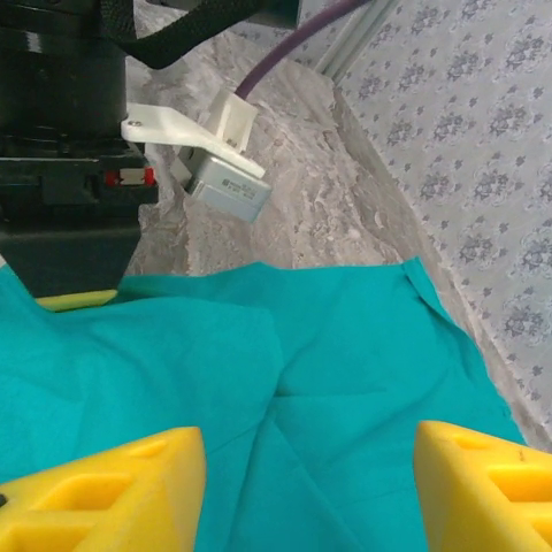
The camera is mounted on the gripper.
### State whether the shirt at <338, 335> appears left or right of the gripper.
Right

### From the fingertips, how far forward (along the gripper axis) is the shirt at <338, 335> in inches?
9.8 inches

